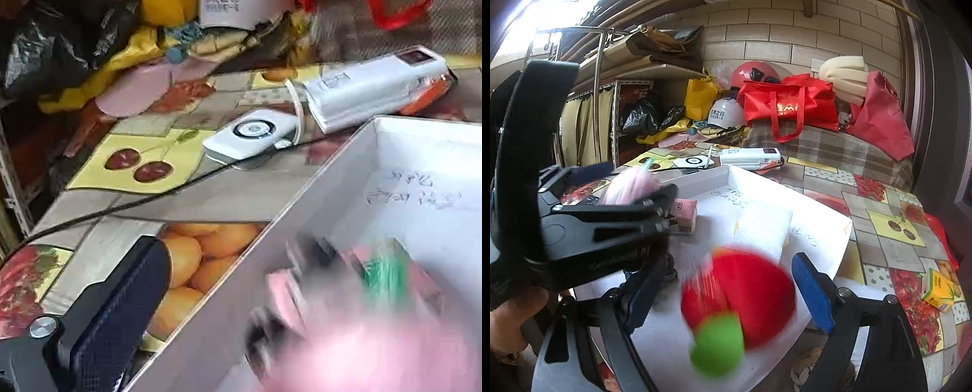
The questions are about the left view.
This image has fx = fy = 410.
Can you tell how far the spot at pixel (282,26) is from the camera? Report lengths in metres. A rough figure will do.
About 0.75 metres

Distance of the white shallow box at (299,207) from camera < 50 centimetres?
Yep

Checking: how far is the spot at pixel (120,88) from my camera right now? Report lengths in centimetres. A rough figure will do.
About 86 centimetres

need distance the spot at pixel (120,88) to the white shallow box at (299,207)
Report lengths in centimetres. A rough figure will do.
About 75 centimetres

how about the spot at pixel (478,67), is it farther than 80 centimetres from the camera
Nope

